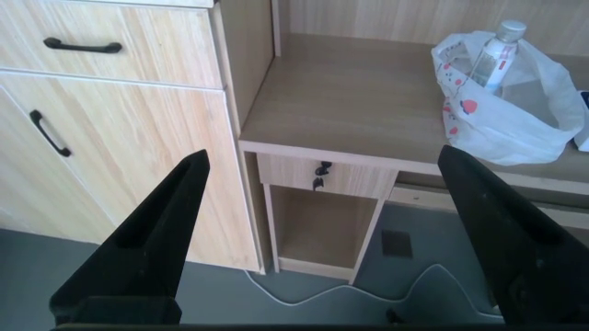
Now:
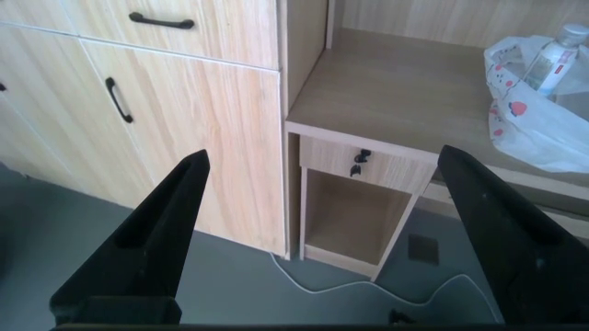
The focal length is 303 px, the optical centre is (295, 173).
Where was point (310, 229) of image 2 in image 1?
[282, 242]
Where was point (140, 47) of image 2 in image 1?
[64, 75]
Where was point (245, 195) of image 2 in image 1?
[208, 217]
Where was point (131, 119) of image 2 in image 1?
[68, 153]
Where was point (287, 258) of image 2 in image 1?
[262, 273]
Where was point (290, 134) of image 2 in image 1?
[246, 153]
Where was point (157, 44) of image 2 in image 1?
[84, 71]
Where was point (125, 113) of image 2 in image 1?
[60, 147]
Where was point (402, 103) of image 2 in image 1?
[358, 108]
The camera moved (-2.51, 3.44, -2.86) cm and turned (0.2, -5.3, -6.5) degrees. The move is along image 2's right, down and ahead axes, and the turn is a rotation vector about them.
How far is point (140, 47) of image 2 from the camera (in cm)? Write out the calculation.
Same point in image 1: (64, 75)
Lens distortion: small
Corrected for the turn = (64, 75) rotated by (-0.2, 5.3, 6.5) degrees = (117, 60)
Shift in x = 117 - 140 = -23 px
Pixels from centre = 117 - 295 = -178 px
Depth = (focal length * move right - pixels from centre * move ahead) / shift = (303 * (-2.51) - (-178) * (-2.86)) / (-23) = (-760.53 - 509.08) / (-23) = -1269.61 / (-23) = 55.2 cm
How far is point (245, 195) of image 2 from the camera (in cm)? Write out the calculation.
Same point in image 1: (208, 217)
Lens distortion: small
Corrected for the turn = (208, 217) rotated by (-0.2, 5.3, 6.5) degrees = (233, 209)
Shift in y = 209 - 195 = 14 px
Pixels from centre = 209 - 173 = 36 px
Depth = (focal length * move down - pixels from centre * move ahead) / shift = (303 * 3.44 - 36 * (-2.86)) / 14 = (1042.32 - (-102.96)) / 14 = 1145.28 / 14 = 81.8 cm
